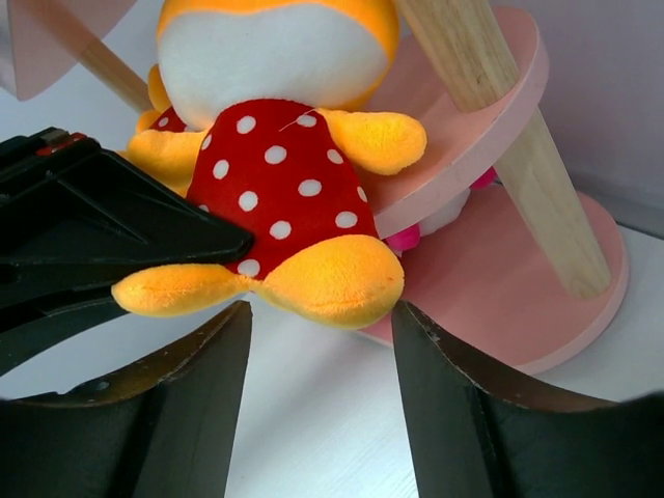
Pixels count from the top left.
> Which way, and how far, should the hand shift sideways to be centered on the wooden post at (519, 156)?
Right by 94 millimeters
> Where in the image do you see a red polka-dot outfit, and how far from the camera (in millimeters)?
(275, 176), 156 millimeters
> Where in the image do you see the bottom board, and how far from the camera (in millimeters)?
(540, 311), 281 millimeters
